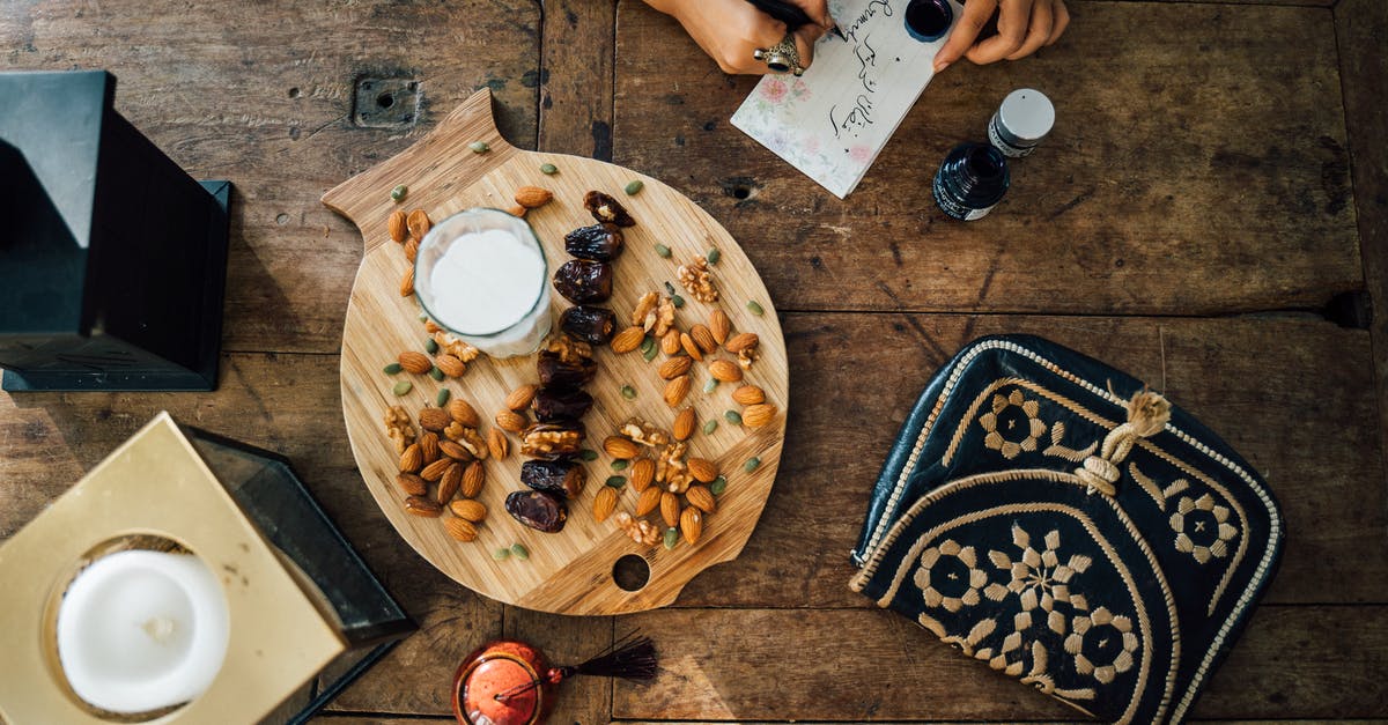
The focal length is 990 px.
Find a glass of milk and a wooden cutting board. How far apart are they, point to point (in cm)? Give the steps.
Glass of milk: at (486, 281), depth ≈ 55.4 cm
Wooden cutting board: at (488, 382), depth ≈ 59.0 cm
Offset in the image plane ≈ 5.8 cm
Depth offset = 59.0 − 55.4 = 3.6 cm
Straight-line distance = √(offset in the image plane² + depth offset²) = √(5.8² + 3.6²) = 6.8 cm
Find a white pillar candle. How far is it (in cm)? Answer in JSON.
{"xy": [141, 630], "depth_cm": 44.9}
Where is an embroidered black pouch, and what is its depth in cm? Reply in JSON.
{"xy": [1068, 529], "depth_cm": 58.7}
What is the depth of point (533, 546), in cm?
57.6
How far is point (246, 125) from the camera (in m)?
0.641
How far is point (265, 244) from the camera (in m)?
0.632
